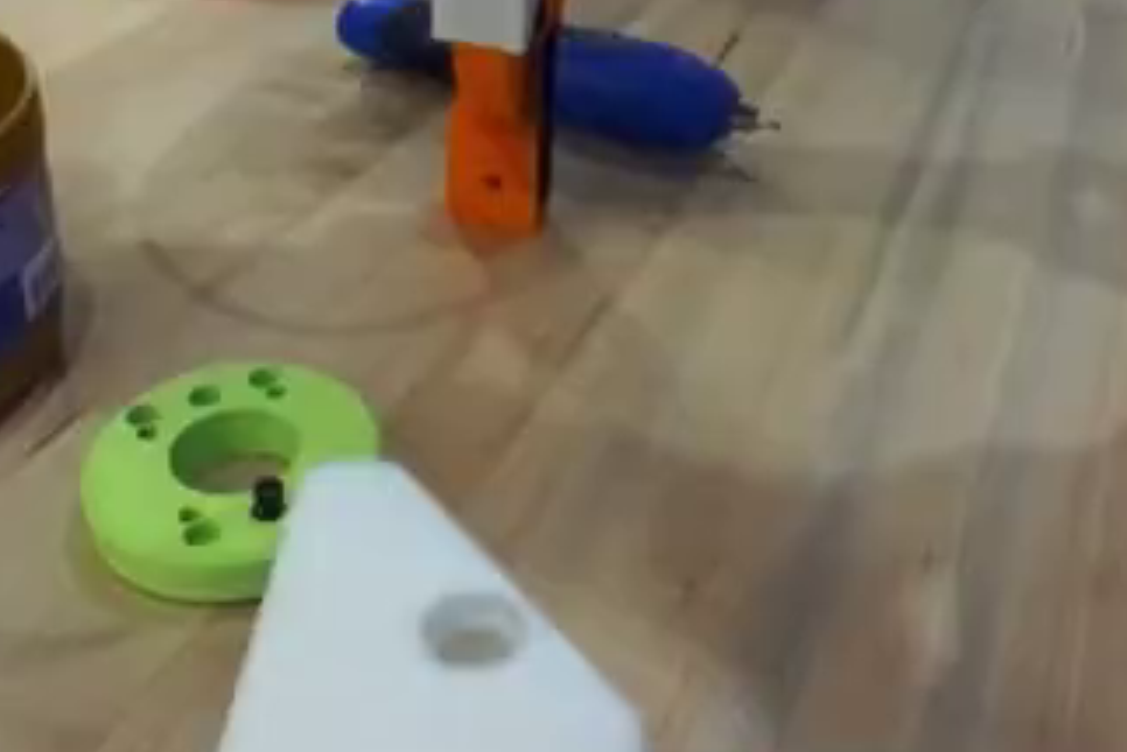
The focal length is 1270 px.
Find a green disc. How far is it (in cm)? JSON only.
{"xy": [187, 536], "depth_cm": 35.9}
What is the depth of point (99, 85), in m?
0.61
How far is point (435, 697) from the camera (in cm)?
12.6
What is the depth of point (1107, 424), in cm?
45.1
